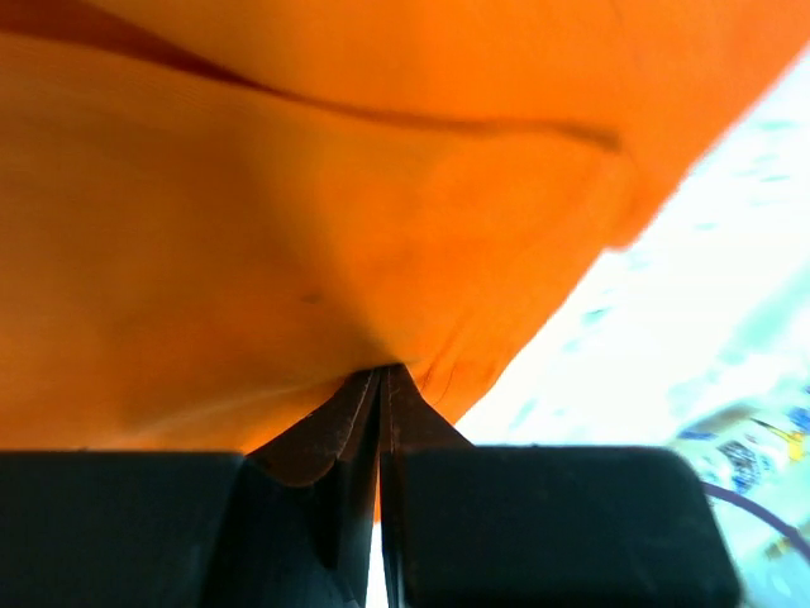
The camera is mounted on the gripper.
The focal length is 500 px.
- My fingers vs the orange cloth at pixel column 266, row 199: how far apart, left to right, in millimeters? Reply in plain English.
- From here, 21 mm to the left.
